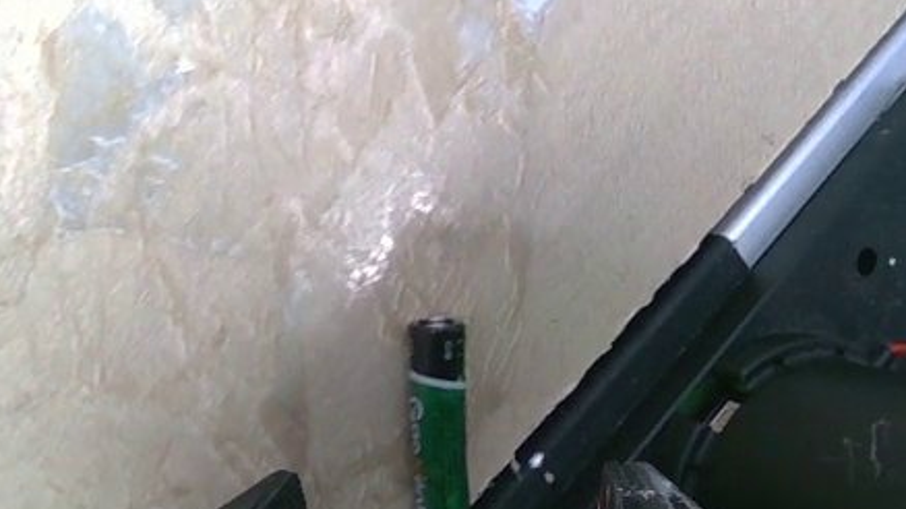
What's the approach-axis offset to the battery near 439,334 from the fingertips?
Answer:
around 2.0 cm
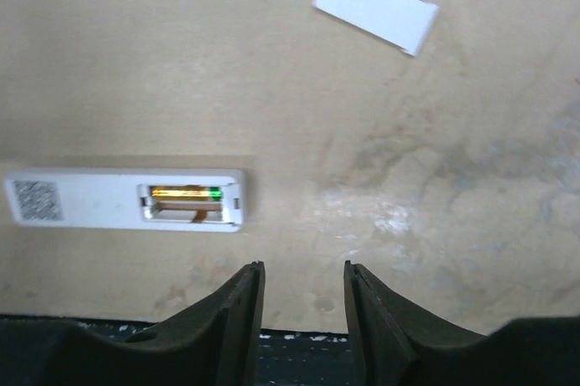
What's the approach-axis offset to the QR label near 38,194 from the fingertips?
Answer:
around 7.6 cm
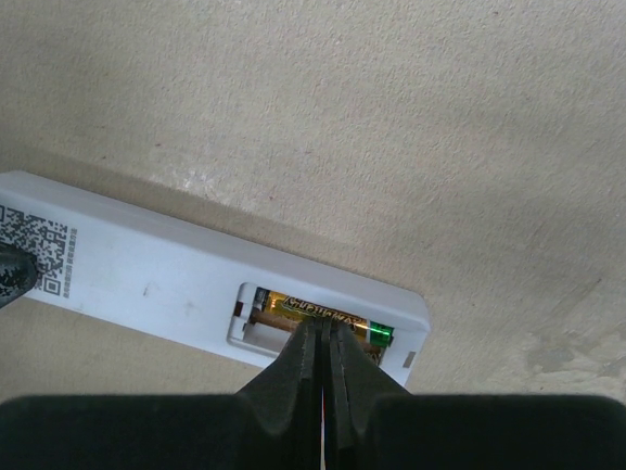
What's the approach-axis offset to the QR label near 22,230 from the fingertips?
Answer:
around 1.9 cm
